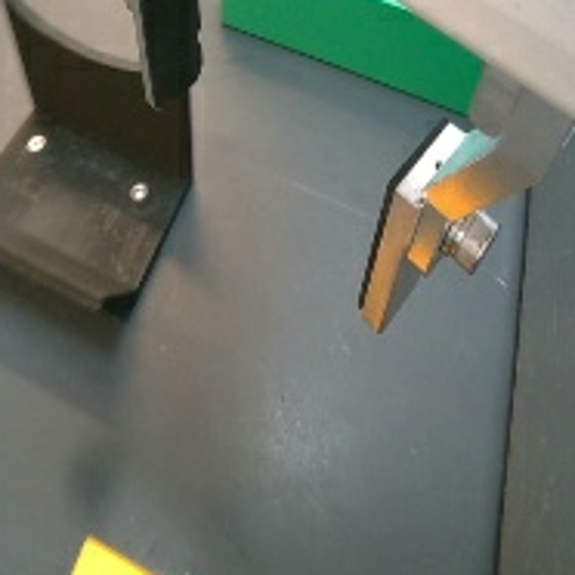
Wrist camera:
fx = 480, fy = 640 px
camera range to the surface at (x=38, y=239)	0.271 metres
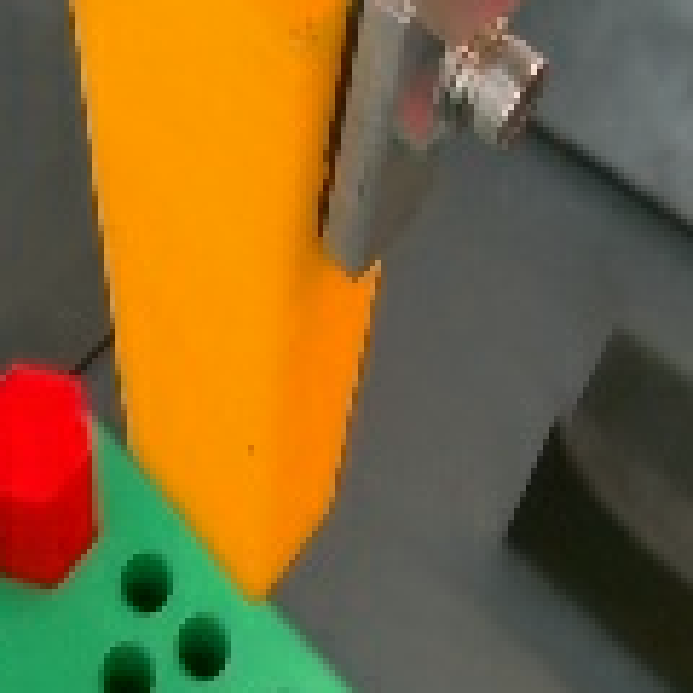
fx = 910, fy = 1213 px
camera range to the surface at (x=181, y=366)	0.185 metres
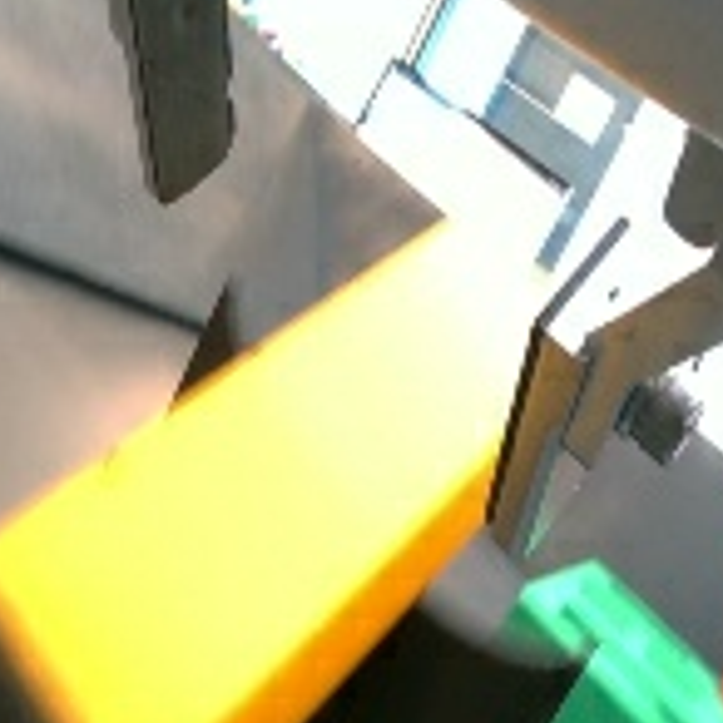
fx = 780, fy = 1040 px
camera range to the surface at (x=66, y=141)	0.407 metres
